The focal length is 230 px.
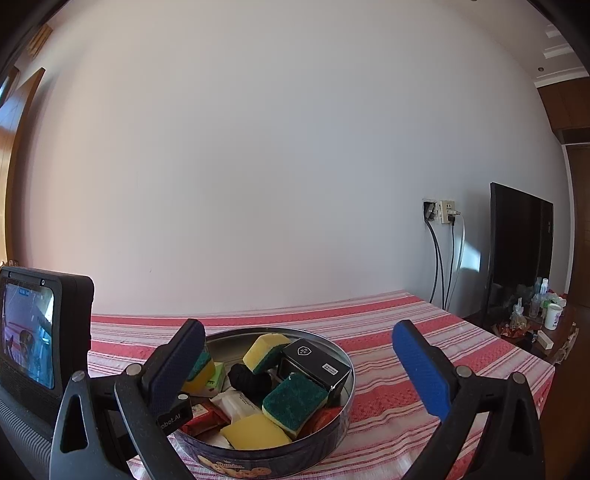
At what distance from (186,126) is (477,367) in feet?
2.817

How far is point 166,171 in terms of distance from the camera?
1.792 feet

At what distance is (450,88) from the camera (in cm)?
67.3

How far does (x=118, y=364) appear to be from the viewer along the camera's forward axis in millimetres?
302

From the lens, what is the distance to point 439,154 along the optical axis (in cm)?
68.3

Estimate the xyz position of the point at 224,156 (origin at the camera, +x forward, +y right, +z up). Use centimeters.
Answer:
(57.1, -19.0, 22.6)

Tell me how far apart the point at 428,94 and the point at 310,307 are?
91.1 centimetres

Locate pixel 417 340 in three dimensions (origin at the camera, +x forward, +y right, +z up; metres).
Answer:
(0.082, 0.054, -0.043)

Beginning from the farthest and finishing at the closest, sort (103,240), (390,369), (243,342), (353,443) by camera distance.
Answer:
(103,240) → (243,342) → (390,369) → (353,443)

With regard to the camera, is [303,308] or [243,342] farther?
[303,308]

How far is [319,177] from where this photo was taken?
0.619 metres

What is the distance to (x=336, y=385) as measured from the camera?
21.8cm

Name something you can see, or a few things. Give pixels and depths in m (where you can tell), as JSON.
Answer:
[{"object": "white packet", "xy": [236, 402], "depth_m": 0.221}, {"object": "dark screen", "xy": [519, 251]}, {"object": "black box", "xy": [316, 361], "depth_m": 0.252}, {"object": "round blue biscuit tin", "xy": [325, 445], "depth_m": 0.147}]

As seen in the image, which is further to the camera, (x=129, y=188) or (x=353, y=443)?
(x=129, y=188)

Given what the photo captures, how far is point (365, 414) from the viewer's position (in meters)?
0.211

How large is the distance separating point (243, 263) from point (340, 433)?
0.495m

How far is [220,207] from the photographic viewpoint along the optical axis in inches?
22.92

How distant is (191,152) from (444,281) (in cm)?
96.2
